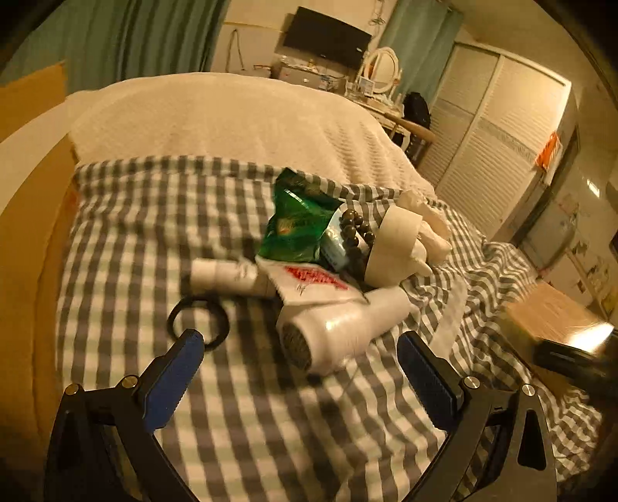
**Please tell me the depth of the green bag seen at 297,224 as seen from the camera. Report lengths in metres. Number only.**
0.176

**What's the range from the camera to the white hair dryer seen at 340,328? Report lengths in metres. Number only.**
0.124

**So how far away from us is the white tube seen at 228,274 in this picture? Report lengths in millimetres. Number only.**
146

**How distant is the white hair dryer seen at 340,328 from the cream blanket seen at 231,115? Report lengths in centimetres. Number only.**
30.5

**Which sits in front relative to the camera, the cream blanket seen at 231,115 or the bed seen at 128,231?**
bed

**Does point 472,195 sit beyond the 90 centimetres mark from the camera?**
yes

